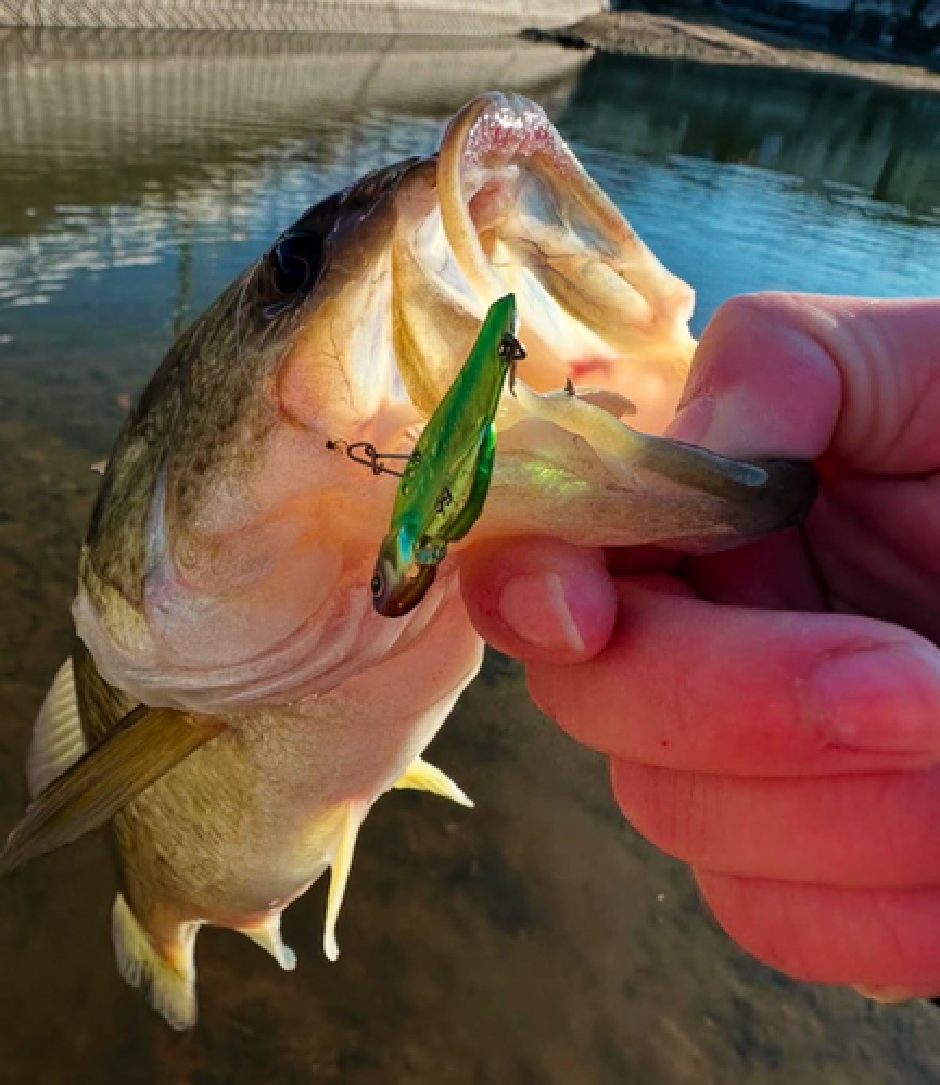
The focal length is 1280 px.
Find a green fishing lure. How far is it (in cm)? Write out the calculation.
Pixel: (446, 467)
Endpoints: (389, 615), (515, 302)
Apparent span = sqrt((515 - 389)^2 + (615 - 302)^2) = 337 px
True span ≈ 5.0 cm
Depth = focal length * true span / apparent span = 1280 * 5.0 / 337 = 19.0 cm
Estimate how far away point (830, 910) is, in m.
0.252
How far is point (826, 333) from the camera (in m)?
0.274
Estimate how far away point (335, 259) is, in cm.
24.7
